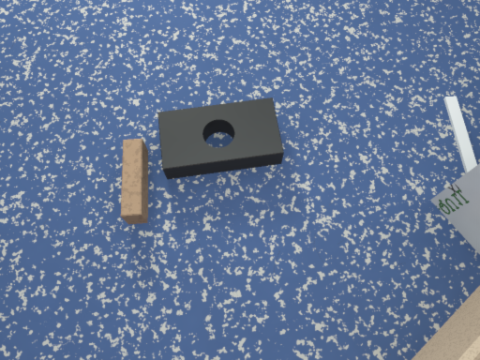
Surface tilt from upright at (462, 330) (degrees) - 0 deg
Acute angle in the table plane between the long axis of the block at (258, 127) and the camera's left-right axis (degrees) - 8 deg
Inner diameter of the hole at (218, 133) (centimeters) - 2.6 cm
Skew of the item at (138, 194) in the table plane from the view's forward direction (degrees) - 4 deg
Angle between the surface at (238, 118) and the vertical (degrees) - 90 deg
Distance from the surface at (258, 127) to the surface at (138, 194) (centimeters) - 10.8 cm
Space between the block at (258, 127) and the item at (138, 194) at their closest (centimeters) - 1.4 cm
